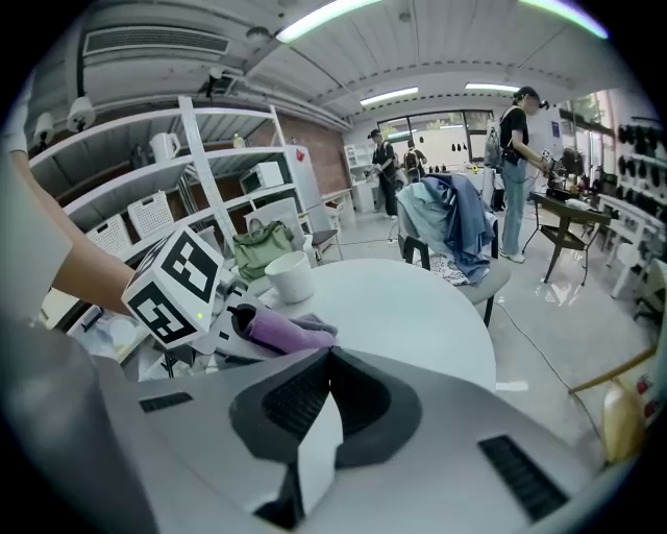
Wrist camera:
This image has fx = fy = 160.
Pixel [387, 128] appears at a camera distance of three hundred fifty-one centimetres.
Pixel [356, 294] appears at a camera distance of thirty-two centimetres.
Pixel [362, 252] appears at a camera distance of two hundred two centimetres.
